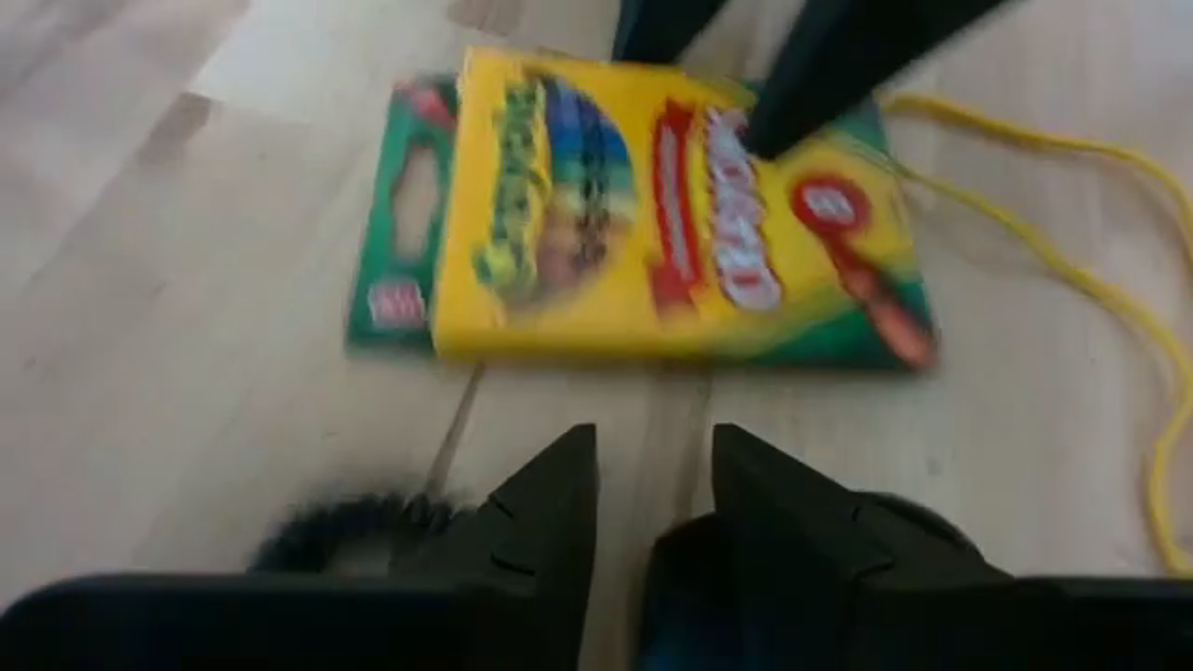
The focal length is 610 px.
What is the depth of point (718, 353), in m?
0.11
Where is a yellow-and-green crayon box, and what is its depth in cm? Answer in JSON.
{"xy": [644, 245], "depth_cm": 11.2}
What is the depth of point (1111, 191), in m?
0.14
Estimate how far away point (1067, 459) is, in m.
0.11
